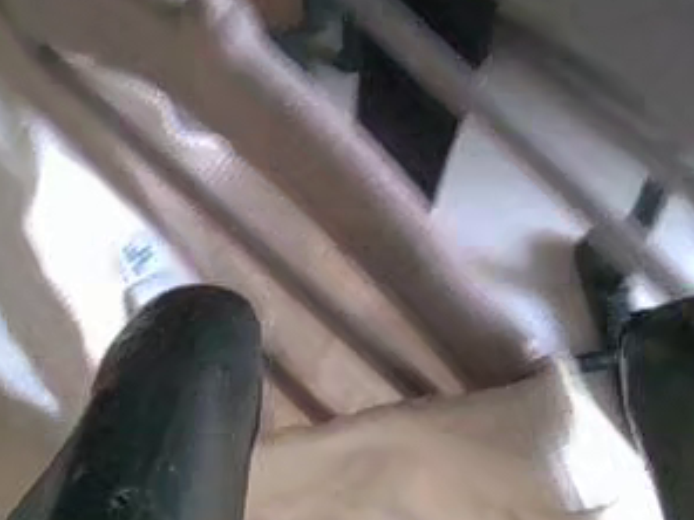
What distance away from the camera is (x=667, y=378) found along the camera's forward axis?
8.9cm

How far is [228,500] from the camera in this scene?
78 millimetres

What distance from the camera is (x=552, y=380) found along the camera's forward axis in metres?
0.134

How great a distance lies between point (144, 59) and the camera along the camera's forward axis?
0.583 ft

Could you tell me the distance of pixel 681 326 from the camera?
9.1 cm

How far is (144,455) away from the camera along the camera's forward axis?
0.222 ft

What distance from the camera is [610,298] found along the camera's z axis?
2.609 feet

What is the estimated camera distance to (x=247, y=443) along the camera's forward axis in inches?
3.49

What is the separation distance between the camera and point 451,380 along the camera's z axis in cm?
14.2
